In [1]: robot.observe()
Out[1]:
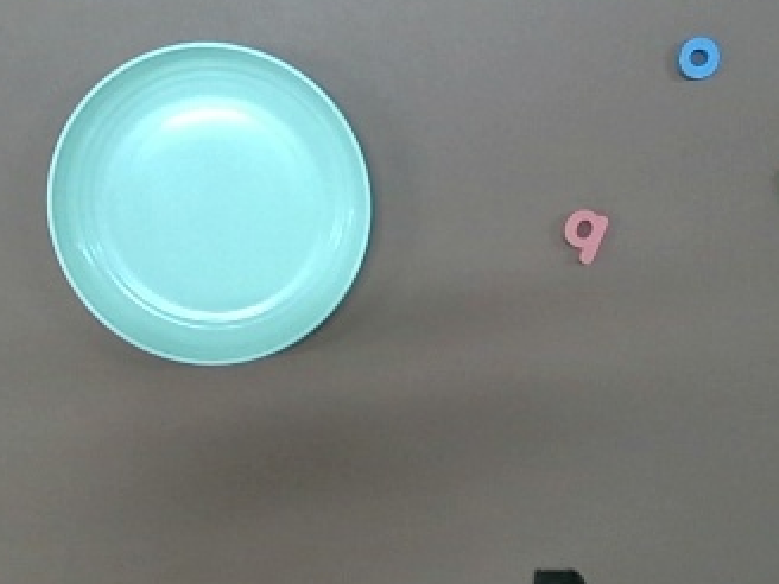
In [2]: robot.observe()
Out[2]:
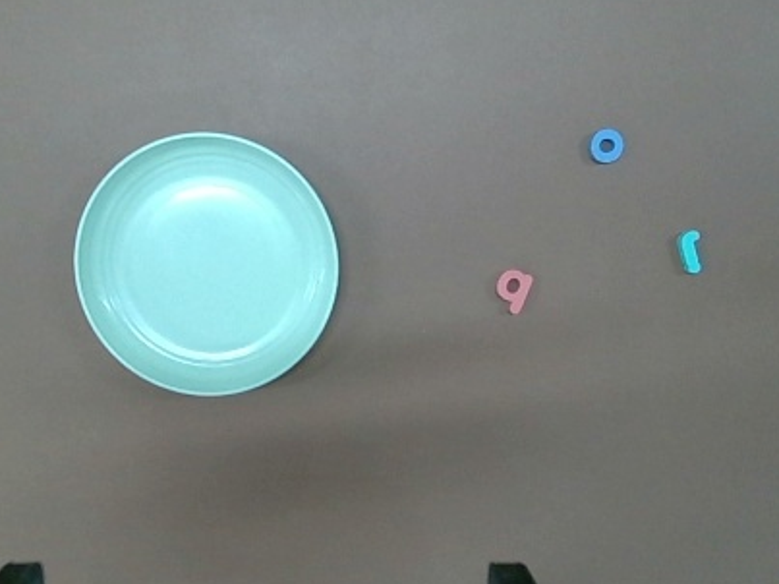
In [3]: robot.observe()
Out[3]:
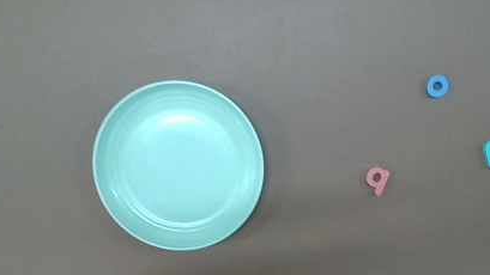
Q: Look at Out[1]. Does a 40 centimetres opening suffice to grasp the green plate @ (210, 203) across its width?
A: Yes.
